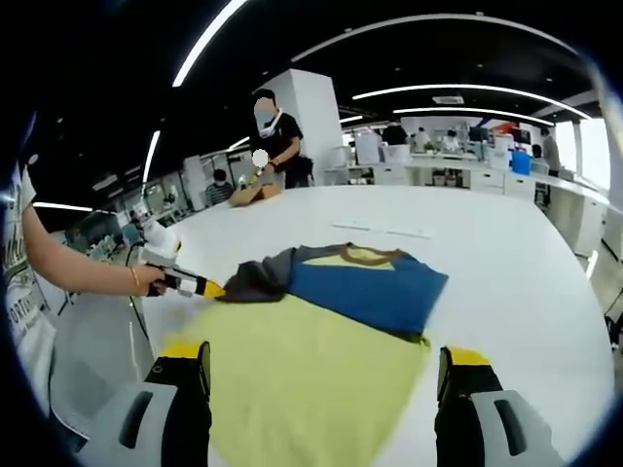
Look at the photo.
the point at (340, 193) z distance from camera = 1061 mm
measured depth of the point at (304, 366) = 218 mm
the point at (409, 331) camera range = 228 mm
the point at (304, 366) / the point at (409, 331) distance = 135 mm
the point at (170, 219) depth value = 4353 mm
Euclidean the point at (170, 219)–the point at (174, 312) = 5532 mm
